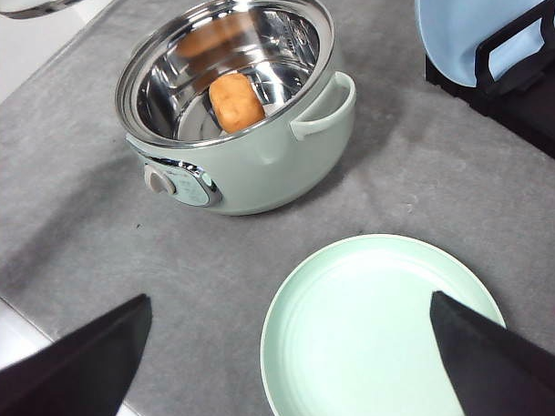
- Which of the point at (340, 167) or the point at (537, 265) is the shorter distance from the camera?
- The point at (537, 265).
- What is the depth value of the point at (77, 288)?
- 49.5 centimeters.
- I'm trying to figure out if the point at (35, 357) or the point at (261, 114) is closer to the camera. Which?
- The point at (35, 357).
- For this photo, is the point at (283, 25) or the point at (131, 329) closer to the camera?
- The point at (131, 329).
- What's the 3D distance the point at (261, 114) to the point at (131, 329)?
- 37.2 centimeters.
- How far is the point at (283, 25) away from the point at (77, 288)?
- 38.6 centimeters.
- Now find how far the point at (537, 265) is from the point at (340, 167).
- 21.8 centimeters.
